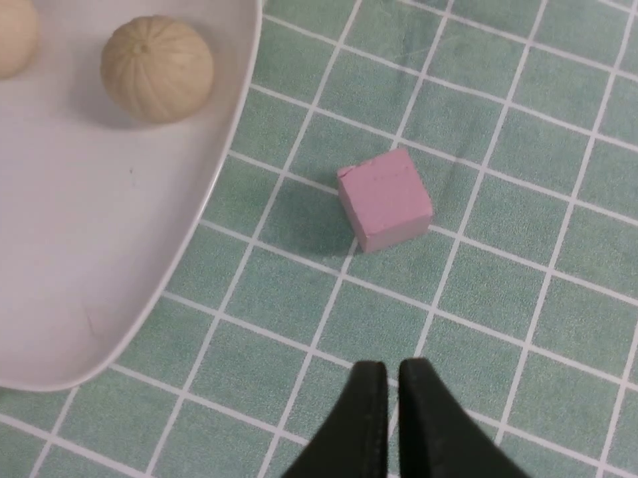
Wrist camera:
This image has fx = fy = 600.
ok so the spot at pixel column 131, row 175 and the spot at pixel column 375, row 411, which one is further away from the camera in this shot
The spot at pixel column 131, row 175
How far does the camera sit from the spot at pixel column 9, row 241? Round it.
~32 centimetres
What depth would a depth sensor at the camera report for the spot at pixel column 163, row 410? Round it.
~30 centimetres
